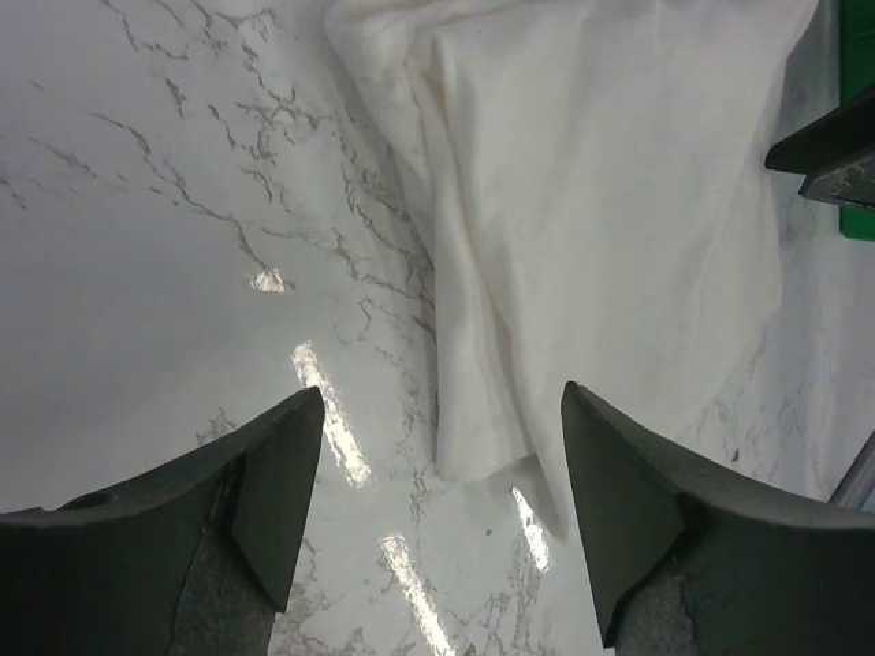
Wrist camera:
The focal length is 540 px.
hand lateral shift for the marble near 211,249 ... left: 6.7cm
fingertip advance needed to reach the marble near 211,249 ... 3.8cm
